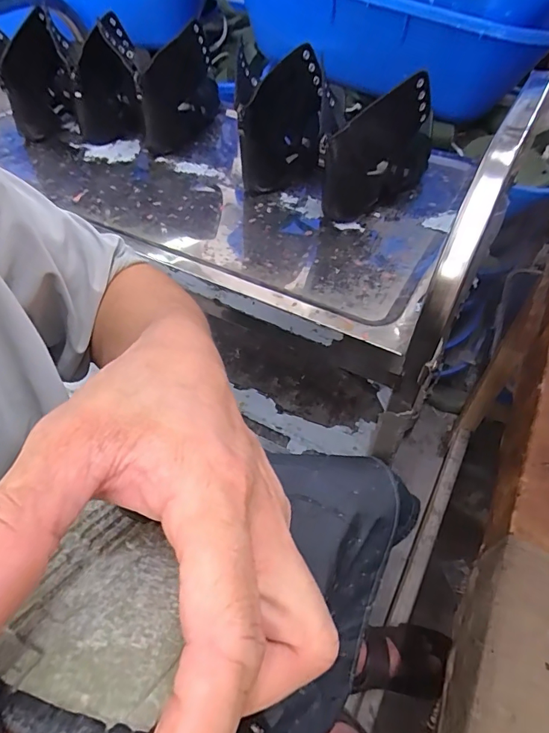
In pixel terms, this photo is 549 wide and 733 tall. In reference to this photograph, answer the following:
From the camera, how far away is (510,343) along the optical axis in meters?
0.861

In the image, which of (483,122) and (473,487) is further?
(473,487)

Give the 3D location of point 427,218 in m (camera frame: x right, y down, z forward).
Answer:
(0.199, -0.192, 0.585)

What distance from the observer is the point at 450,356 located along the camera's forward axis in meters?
1.136

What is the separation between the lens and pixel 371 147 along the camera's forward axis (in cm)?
49.6

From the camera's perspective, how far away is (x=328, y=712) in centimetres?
50.5

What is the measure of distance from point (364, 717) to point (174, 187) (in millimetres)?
874

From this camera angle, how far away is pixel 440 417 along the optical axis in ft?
3.978

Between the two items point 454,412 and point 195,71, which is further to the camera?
point 454,412

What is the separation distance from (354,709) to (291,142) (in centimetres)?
88.6

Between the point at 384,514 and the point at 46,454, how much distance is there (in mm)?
438

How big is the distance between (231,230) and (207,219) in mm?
36

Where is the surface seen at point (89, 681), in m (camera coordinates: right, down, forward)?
(-0.047, 0.079, 0.113)

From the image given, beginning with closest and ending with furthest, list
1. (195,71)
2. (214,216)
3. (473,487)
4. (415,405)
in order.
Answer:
(415,405) → (214,216) → (195,71) → (473,487)

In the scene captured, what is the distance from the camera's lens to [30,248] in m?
0.268

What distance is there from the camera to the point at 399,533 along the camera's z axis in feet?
1.779

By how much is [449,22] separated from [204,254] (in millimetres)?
485

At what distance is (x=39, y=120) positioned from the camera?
733 mm

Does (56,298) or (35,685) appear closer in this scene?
(35,685)

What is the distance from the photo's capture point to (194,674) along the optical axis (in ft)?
0.322

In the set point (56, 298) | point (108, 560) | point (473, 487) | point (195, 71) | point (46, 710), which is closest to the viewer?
point (46, 710)

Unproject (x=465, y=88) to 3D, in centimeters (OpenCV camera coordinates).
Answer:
(33.7, -49.1, 79.7)

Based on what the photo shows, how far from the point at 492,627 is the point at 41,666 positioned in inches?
12.12
